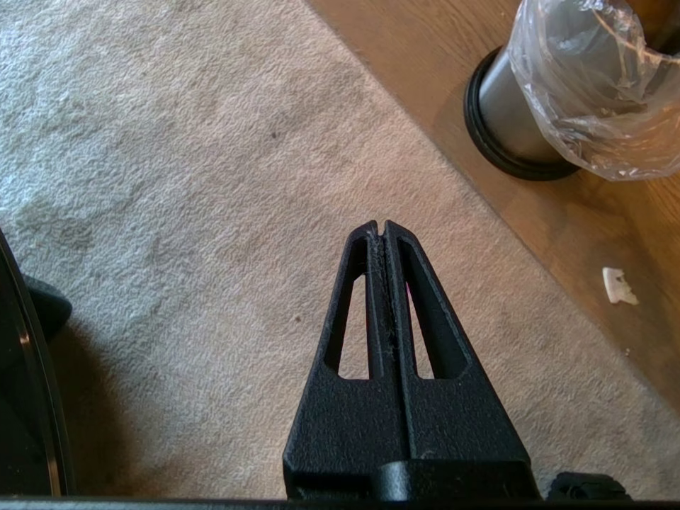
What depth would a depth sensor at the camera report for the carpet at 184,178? 71.5 centimetres
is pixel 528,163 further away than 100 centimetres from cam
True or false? false
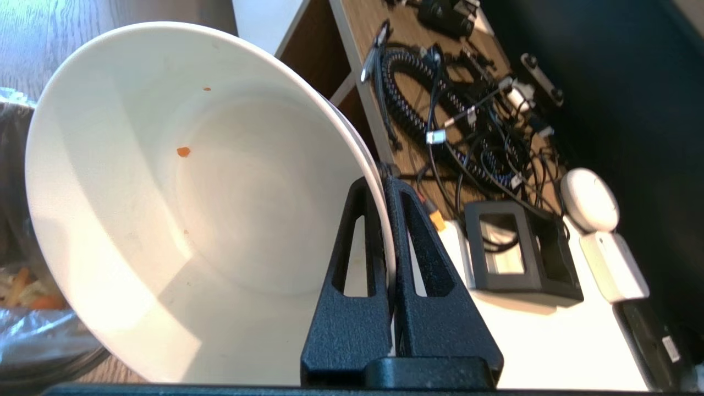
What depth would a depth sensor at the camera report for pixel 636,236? 54.2 centimetres
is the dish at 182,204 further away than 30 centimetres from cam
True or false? false
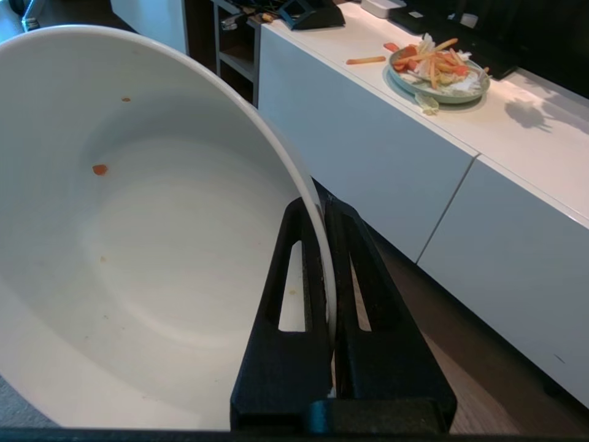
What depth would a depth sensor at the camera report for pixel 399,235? 86.5 centimetres
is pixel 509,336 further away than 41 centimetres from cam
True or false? true
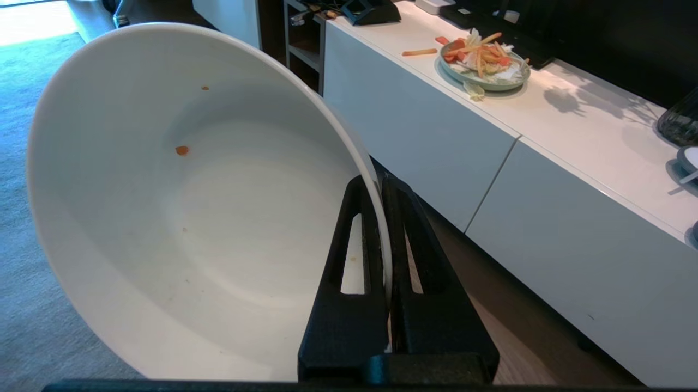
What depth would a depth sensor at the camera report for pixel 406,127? 84.7 centimetres
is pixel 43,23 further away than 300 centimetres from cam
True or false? false
